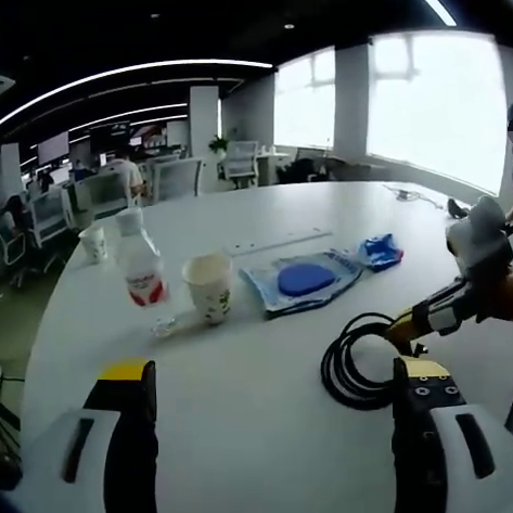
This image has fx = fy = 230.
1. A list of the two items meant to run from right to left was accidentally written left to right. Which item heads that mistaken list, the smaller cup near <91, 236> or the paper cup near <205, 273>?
The smaller cup
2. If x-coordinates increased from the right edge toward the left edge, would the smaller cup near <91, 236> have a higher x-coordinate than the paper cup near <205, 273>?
Yes
